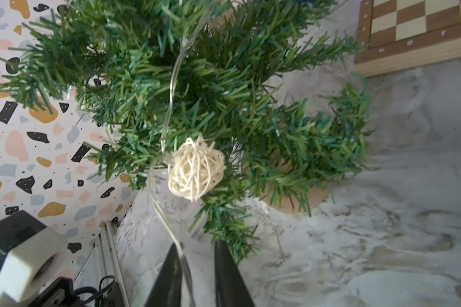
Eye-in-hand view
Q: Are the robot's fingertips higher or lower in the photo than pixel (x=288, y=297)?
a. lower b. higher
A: b
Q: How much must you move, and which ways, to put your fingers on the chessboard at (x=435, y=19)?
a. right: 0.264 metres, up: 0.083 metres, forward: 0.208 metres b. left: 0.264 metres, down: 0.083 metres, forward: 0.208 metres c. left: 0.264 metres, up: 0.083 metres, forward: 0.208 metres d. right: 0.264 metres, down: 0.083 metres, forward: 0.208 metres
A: a
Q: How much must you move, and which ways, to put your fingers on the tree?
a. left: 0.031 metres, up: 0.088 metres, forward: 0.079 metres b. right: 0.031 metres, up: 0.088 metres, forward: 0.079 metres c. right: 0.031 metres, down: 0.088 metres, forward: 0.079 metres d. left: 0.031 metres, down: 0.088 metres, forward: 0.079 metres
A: a
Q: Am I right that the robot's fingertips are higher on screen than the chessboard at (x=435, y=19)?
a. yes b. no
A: b
